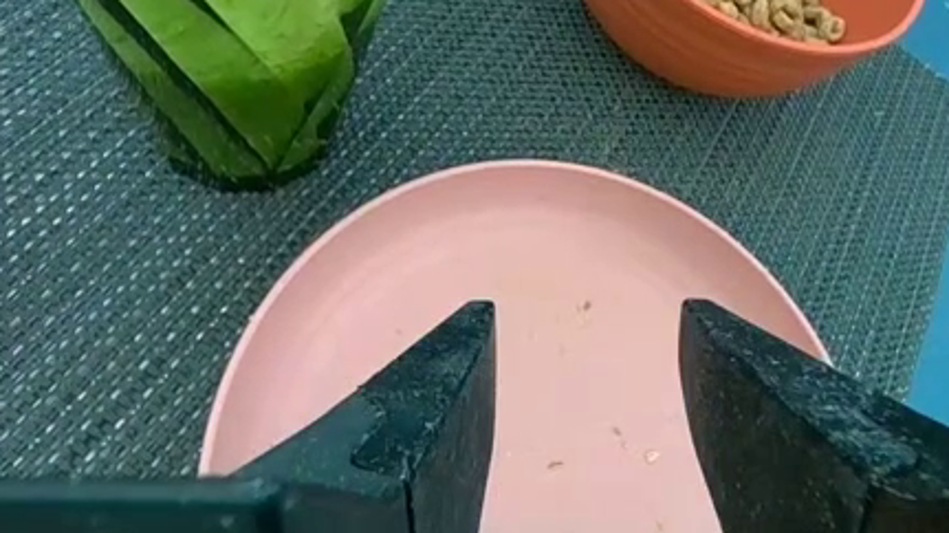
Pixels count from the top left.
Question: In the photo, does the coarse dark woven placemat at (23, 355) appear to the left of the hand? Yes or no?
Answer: yes

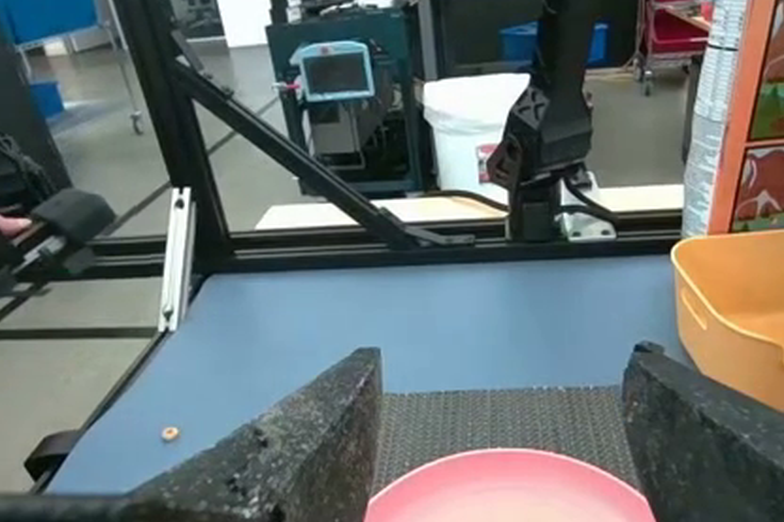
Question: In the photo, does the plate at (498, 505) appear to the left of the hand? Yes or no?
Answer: no

